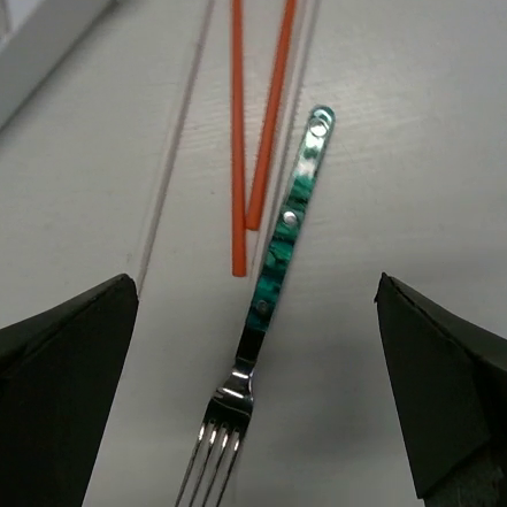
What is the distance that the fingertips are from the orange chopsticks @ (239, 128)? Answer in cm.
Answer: 10.8 cm.
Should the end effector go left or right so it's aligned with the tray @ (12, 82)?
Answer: Left.
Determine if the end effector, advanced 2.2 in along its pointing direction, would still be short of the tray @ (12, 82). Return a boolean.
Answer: True
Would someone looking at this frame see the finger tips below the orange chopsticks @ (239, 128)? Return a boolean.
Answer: True.
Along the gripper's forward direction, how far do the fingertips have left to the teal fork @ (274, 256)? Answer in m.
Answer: 0.054 m.
